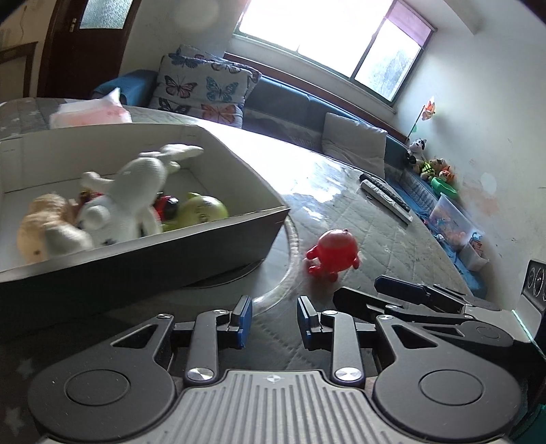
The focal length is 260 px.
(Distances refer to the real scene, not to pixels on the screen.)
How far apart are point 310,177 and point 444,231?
5.543 feet

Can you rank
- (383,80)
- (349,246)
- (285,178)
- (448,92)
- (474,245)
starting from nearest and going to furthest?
(349,246) → (285,178) → (474,245) → (448,92) → (383,80)

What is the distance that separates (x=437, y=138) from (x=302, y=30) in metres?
1.803

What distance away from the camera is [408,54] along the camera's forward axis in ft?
7.207

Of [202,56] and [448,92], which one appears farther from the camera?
[448,92]

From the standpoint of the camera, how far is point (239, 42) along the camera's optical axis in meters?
1.892

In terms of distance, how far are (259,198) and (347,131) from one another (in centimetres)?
191.2

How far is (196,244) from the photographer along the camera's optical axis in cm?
17.5

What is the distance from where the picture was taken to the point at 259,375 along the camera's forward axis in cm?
6.2

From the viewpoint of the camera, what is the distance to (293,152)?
59.8cm

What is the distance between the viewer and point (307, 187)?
47.2cm

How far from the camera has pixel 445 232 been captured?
164.2 cm

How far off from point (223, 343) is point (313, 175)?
0.477 meters

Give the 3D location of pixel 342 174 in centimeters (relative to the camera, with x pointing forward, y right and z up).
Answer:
(62.5, 17.5, 17.1)

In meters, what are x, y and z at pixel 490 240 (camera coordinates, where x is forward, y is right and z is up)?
(1.480, 1.732, 0.004)

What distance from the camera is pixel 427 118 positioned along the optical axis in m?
2.094

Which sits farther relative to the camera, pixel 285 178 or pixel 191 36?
pixel 191 36

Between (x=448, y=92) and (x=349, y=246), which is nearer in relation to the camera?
(x=349, y=246)

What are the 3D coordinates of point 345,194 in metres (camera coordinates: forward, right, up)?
(0.528, 0.154, 0.100)

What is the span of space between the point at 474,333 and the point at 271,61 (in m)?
2.701

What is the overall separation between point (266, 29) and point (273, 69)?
0.599 metres

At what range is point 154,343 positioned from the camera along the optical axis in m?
0.072

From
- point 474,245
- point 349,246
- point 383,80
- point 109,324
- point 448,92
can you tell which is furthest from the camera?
point 383,80
